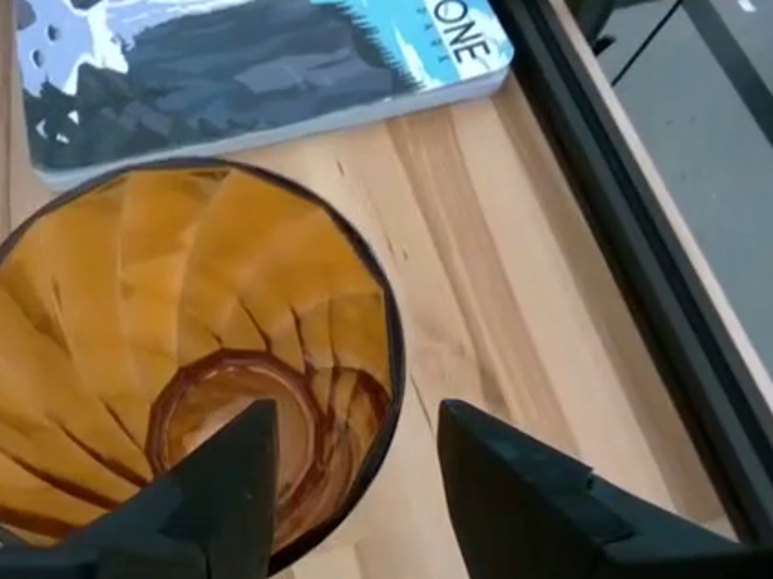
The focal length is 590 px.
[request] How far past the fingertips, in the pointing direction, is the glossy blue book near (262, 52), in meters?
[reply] approx. 0.201 meters
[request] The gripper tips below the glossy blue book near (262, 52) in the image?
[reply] yes
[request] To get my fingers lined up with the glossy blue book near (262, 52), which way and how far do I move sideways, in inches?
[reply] left: 1.3 inches
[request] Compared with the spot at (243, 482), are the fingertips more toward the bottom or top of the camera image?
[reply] top
